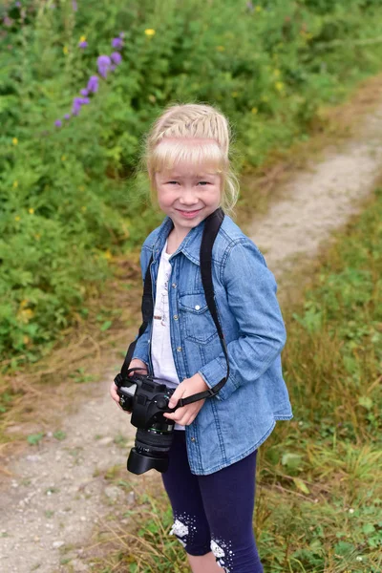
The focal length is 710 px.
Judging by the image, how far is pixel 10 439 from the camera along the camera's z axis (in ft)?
12.7

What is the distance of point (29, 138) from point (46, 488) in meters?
2.70

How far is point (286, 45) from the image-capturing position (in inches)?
352

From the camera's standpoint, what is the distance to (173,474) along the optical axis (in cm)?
236

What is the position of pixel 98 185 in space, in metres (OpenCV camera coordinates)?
(-0.74, -0.81, 5.69)

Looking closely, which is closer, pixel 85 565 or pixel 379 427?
pixel 85 565

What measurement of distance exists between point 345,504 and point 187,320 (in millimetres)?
1588

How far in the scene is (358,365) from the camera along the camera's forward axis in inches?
156

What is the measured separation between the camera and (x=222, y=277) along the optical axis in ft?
6.68

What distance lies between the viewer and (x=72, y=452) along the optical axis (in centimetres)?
383

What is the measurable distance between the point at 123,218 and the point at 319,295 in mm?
1867

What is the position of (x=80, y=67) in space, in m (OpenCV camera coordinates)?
(-0.92, -1.83, 5.91)

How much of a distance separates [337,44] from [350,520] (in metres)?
8.46

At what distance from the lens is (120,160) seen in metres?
6.19

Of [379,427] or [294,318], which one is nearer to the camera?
[379,427]

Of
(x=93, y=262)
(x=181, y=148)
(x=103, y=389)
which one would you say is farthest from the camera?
(x=93, y=262)

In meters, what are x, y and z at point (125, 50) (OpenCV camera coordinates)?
(-0.59, -2.13, 6.36)

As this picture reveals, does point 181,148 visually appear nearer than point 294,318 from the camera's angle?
Yes

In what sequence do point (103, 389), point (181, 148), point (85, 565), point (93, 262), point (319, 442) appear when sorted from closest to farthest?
point (181, 148), point (85, 565), point (319, 442), point (103, 389), point (93, 262)

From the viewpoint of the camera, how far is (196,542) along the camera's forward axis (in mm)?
2494

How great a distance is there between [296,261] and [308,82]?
3.99 meters

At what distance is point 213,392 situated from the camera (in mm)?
2057

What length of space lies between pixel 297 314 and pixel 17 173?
214cm
